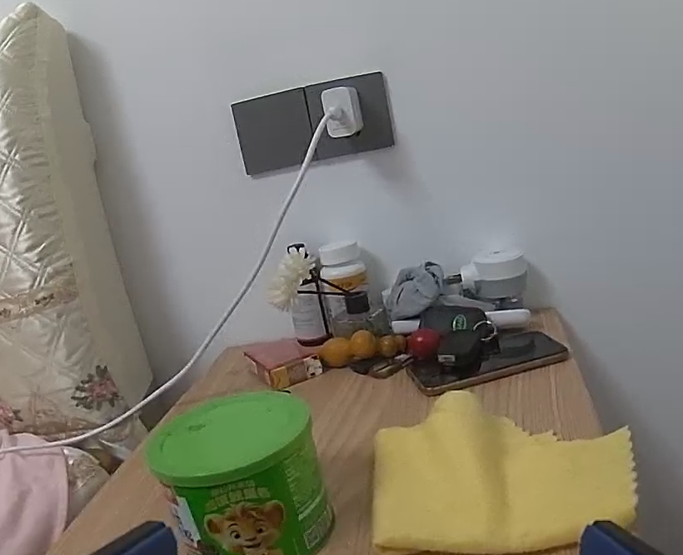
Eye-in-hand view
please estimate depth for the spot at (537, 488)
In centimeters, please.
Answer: It's roughly 32.9 cm from the lens.
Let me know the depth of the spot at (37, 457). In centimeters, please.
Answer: It's roughly 59.4 cm from the lens.
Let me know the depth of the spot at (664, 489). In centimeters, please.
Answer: Somewhere near 69.3 cm.
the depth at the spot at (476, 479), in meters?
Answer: 0.340 m or so.
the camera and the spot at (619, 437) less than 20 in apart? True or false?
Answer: True
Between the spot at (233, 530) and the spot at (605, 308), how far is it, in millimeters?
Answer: Roughly 501 mm.
